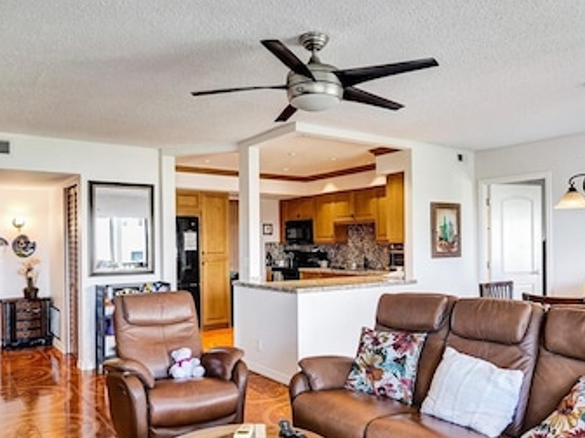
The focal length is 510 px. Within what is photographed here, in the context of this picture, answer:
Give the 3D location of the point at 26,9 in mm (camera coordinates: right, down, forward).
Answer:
(-1281, -1003, 2525)

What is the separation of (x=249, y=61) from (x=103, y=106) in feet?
5.14

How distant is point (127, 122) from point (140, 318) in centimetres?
196

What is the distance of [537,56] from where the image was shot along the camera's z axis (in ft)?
10.9

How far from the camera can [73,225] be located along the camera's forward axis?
590 centimetres

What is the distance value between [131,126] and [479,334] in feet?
11.7

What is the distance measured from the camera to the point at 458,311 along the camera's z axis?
9.71ft

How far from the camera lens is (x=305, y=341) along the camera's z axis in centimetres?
464

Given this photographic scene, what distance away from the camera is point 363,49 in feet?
10.2

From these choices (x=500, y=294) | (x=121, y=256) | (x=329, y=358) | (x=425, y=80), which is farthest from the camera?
(x=121, y=256)

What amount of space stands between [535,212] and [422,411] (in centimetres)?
439

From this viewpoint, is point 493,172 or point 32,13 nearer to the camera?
point 32,13

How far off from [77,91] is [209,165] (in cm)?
363

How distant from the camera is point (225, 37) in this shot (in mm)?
2881

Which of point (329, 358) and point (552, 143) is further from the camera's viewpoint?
point (552, 143)

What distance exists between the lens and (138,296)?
3.74 metres

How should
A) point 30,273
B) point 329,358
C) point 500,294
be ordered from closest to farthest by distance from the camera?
point 329,358
point 500,294
point 30,273

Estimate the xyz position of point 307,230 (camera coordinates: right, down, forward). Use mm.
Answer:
(250, 217, 8934)

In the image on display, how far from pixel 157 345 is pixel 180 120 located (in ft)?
6.80

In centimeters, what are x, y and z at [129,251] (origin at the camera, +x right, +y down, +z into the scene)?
(-183, 37, 571)

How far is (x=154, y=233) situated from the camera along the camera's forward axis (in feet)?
19.2

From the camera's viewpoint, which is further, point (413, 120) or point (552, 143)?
point (552, 143)

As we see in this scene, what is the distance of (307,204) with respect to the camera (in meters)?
8.85
